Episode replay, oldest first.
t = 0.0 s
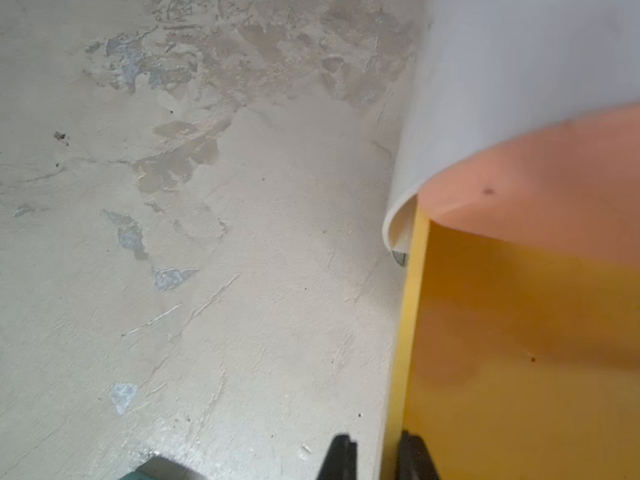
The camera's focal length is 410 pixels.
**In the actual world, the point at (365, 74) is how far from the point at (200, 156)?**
Estimated: 13.0 cm.

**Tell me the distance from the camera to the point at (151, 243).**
Its depth is about 29.2 cm.

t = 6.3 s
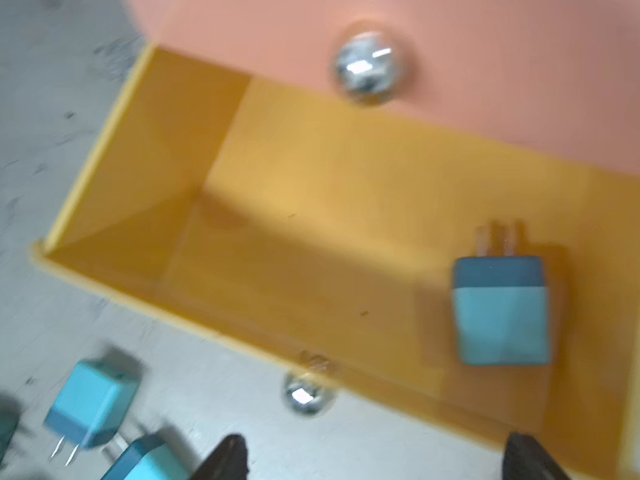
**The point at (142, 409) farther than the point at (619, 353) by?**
Around 19.8 cm deeper.

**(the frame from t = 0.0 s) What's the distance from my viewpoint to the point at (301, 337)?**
27.1 cm, roughly.

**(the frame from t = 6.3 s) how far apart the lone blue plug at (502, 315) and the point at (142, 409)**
Roughly 28.3 cm.

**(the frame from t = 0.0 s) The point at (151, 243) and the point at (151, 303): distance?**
approx 3.7 cm

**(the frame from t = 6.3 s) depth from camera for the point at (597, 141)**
That's 11.4 cm.

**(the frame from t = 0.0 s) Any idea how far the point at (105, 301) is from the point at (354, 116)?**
Estimated: 20.2 cm.

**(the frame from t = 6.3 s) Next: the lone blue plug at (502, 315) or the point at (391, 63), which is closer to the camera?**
Should be the point at (391, 63).

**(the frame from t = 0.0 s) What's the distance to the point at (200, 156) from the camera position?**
I'd say 29.9 cm.

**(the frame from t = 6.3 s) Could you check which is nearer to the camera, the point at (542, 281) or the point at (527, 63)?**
Pretty sure it's the point at (527, 63).

